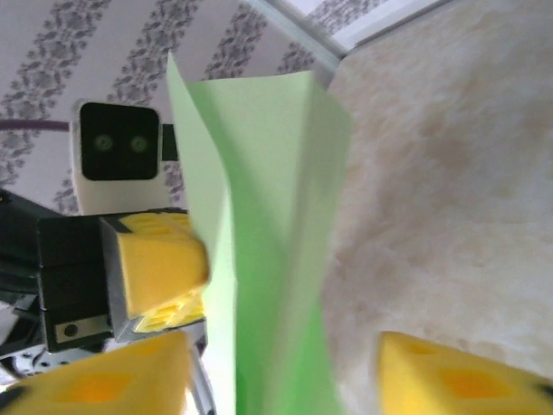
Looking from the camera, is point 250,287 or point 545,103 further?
point 545,103

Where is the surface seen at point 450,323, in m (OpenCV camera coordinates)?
(0.154, 0.102, 0.309)

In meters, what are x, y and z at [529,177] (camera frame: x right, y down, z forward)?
(0.221, -0.027, 0.306)

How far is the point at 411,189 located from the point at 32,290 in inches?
15.05

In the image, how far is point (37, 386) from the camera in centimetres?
6.4

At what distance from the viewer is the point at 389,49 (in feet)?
2.024

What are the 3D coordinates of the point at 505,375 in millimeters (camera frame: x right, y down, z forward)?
(44, 32, 66)

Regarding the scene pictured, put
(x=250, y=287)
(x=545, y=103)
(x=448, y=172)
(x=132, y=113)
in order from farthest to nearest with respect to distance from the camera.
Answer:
(x=448, y=172)
(x=545, y=103)
(x=132, y=113)
(x=250, y=287)

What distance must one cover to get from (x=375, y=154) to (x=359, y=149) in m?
0.046

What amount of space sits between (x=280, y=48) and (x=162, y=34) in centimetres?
25.0

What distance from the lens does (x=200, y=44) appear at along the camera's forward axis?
2.399ft

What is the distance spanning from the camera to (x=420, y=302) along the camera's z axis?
1.129 ft

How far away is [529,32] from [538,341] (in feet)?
1.047

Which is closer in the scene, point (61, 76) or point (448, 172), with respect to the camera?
point (448, 172)

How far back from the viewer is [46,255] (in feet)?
0.551

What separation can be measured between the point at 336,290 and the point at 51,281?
0.352m

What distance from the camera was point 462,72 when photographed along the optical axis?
0.436m

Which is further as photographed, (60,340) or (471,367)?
(60,340)

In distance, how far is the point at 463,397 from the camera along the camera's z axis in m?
0.062

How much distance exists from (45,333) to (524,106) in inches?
16.61

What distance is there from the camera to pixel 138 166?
20.3 cm

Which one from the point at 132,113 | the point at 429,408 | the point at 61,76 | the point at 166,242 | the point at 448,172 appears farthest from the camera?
the point at 61,76

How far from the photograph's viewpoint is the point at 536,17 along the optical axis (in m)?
0.376
